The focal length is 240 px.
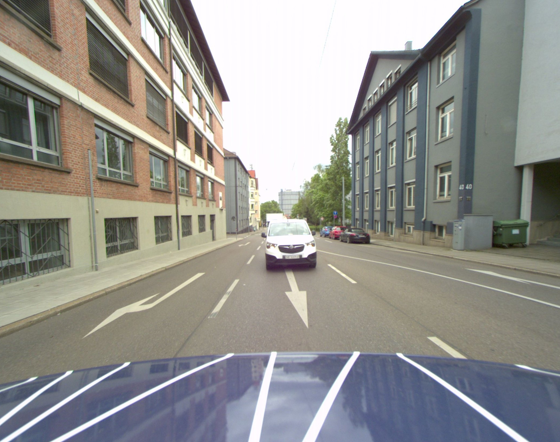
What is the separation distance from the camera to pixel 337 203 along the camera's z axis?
43.7 meters

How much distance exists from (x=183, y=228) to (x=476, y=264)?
1672cm

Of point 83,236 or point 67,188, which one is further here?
point 83,236

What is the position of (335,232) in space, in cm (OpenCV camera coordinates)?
(597, 131, 2649)

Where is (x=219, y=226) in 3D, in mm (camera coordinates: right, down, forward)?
(-7057, 690, 28015)

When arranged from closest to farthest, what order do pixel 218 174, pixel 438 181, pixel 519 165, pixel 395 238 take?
pixel 519 165
pixel 438 181
pixel 395 238
pixel 218 174

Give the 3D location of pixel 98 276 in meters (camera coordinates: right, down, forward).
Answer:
(-6.18, 1.91, 8.10)

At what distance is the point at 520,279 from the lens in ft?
24.6

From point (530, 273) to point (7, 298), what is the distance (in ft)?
49.0

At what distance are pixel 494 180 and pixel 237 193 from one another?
116 ft

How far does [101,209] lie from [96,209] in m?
0.26

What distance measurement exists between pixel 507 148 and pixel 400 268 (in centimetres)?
1051

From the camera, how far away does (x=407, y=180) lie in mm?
19564

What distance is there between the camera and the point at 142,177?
1203 centimetres

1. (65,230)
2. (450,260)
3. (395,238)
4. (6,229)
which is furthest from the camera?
(395,238)

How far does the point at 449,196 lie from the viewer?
17155 mm

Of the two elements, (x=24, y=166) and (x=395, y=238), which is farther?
(x=395, y=238)

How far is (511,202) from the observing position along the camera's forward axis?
45.0ft

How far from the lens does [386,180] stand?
23.1m

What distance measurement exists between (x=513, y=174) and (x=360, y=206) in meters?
16.3

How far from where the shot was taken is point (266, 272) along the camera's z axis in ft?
28.3

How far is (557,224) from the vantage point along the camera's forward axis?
13705mm

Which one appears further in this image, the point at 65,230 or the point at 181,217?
the point at 181,217
